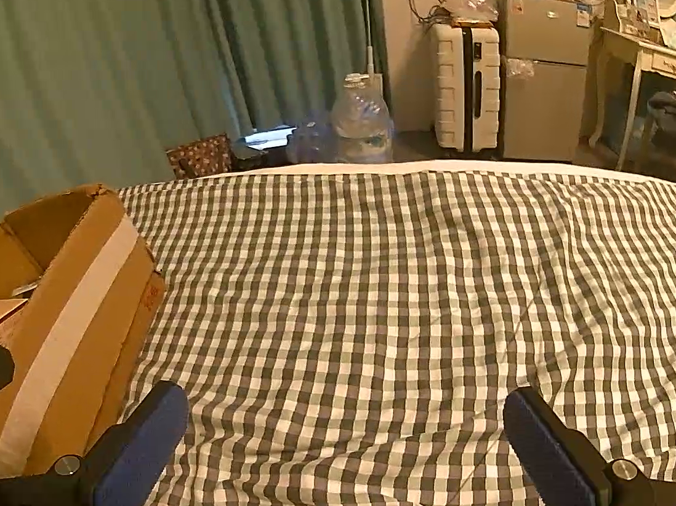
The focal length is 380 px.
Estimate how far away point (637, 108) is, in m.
1.223
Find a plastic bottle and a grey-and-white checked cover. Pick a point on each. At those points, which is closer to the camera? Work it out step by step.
Plastic bottle: pixel (359, 114), depth ≈ 143.2 cm
Grey-and-white checked cover: pixel (342, 503), depth ≈ 22.0 cm
Comparison: 22.0 < 143.2
Closer: grey-and-white checked cover
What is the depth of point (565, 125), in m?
1.426
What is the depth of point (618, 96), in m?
1.362
